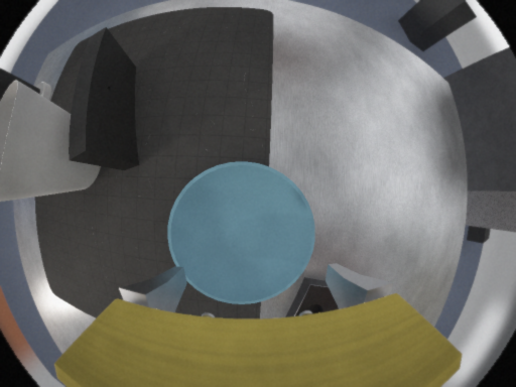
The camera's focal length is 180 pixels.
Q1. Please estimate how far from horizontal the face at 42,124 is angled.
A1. 86°.

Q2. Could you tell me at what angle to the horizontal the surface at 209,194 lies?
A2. 36°.

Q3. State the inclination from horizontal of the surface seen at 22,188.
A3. 86°.

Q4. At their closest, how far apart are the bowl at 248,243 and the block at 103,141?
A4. 6.3 cm.

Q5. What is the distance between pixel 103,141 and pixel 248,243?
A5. 15.7 cm.

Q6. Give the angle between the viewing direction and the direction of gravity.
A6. 7°.

